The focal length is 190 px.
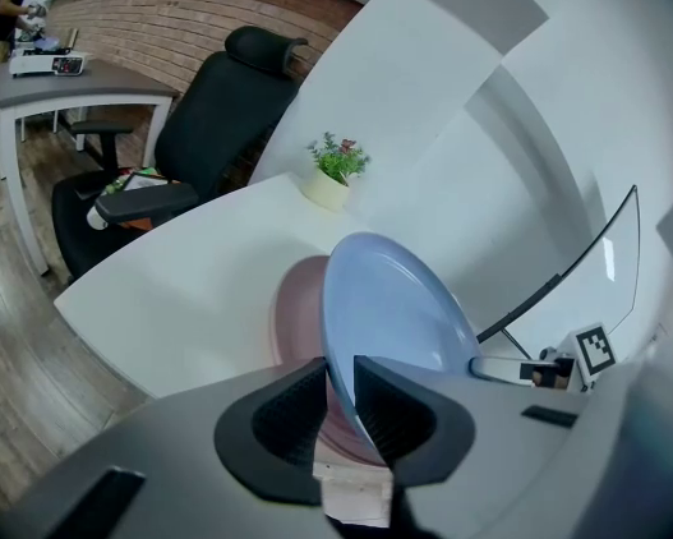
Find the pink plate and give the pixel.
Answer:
(298, 321)

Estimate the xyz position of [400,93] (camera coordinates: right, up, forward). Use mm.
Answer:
(177, 490, 407)

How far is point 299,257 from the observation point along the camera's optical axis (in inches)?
11.53

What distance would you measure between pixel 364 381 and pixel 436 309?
0.184m

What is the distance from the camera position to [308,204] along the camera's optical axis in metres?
0.450

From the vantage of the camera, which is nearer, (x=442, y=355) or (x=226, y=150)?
(x=442, y=355)

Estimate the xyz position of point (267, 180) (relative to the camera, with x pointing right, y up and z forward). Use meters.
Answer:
(-0.160, 0.205, 0.408)

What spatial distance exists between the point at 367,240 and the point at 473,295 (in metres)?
1.070

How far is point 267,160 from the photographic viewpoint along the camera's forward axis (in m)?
0.560

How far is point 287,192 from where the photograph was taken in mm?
433

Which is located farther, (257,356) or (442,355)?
(442,355)

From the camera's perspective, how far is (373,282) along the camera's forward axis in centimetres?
18.3

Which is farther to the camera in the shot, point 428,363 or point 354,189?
point 354,189

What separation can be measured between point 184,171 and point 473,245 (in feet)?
4.085

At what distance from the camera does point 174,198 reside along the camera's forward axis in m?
0.350

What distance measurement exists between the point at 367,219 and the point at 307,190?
0.235m

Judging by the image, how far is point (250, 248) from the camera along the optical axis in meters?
0.241

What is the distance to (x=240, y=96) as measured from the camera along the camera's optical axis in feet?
1.489
